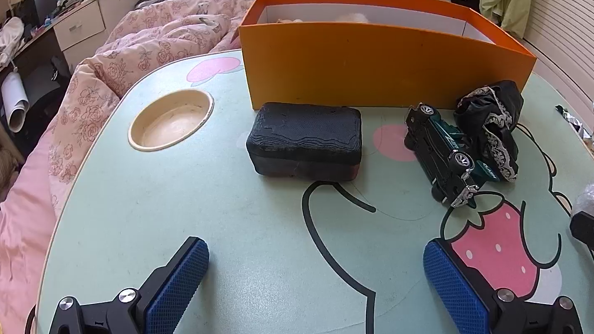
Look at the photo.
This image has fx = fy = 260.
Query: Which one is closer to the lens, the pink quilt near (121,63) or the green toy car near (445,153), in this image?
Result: The green toy car
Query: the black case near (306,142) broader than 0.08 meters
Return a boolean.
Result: False
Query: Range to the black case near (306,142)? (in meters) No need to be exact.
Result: 0.12 meters
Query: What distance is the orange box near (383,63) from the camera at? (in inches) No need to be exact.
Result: 6 inches
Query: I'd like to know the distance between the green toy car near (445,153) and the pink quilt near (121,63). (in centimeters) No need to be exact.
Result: 53 centimeters
